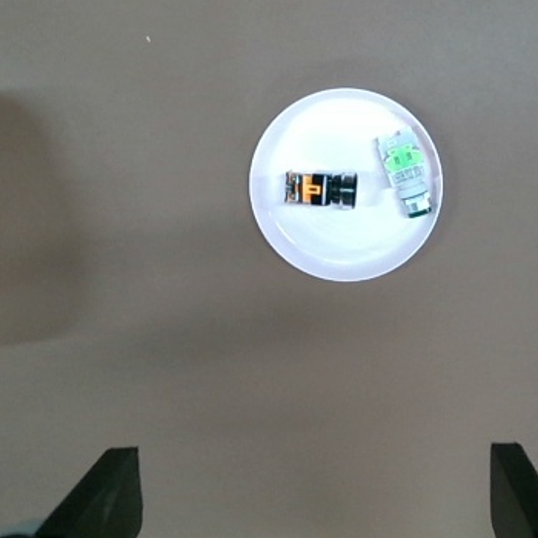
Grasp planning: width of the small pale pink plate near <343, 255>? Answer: 18.4 centimetres.
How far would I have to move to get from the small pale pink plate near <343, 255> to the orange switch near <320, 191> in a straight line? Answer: 7.6 centimetres.
